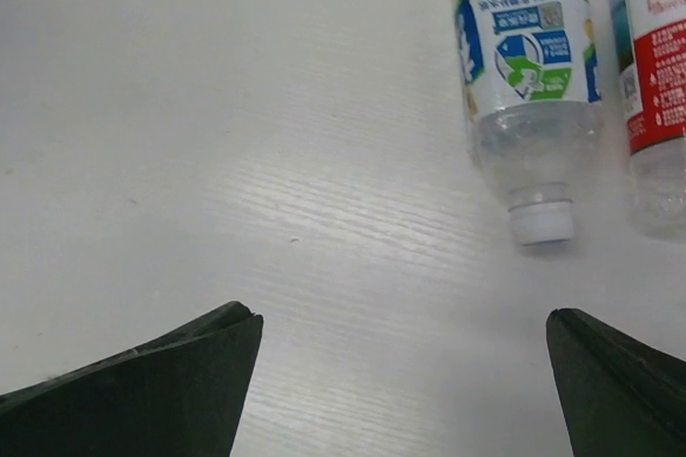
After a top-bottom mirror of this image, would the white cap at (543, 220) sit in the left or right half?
right
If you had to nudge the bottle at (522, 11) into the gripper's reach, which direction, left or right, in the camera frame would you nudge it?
left
